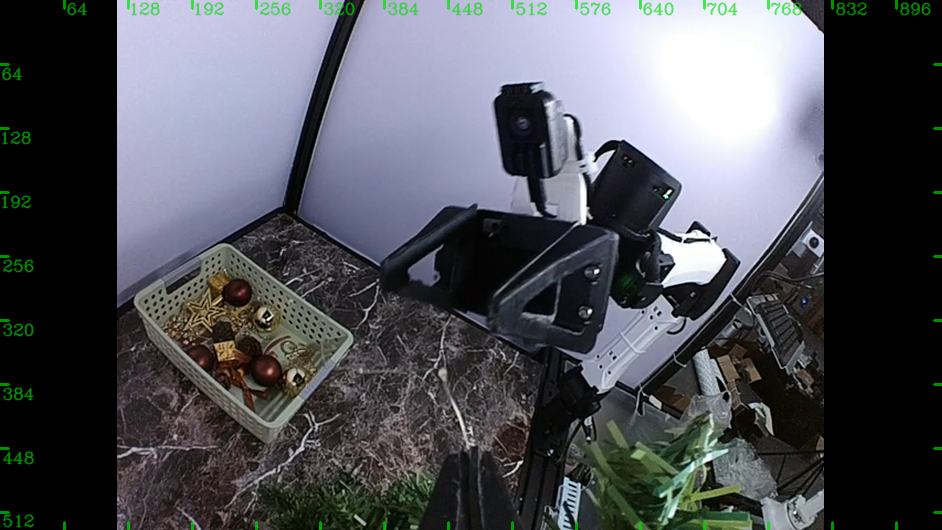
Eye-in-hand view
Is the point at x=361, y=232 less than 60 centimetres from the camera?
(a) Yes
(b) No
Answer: b
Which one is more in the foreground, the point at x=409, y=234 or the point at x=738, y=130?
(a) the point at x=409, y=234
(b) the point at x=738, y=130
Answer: b
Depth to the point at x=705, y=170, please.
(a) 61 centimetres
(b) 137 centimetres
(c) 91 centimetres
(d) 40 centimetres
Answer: a
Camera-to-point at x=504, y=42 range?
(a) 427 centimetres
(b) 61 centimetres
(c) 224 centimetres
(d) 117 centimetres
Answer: b
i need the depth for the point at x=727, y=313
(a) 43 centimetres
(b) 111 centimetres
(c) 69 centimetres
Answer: c
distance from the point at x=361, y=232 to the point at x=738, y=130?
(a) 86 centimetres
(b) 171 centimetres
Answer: a
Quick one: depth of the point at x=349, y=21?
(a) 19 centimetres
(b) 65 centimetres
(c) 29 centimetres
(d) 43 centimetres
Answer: b
